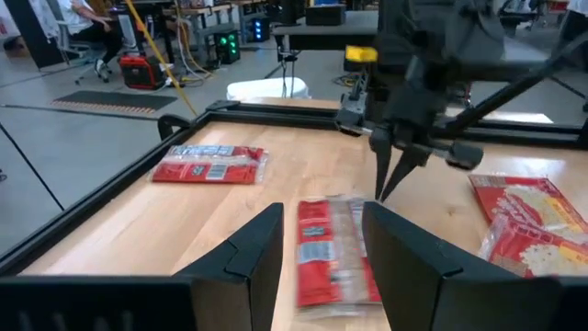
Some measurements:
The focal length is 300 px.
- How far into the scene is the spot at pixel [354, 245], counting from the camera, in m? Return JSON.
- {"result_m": 0.340}
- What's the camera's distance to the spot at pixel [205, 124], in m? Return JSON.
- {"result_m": 0.652}
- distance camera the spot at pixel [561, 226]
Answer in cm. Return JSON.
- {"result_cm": 33.1}
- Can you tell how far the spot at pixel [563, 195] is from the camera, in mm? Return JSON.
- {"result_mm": 407}
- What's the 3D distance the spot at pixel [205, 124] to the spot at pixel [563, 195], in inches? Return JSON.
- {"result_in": 25.0}
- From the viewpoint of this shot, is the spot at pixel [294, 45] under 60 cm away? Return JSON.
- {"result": false}
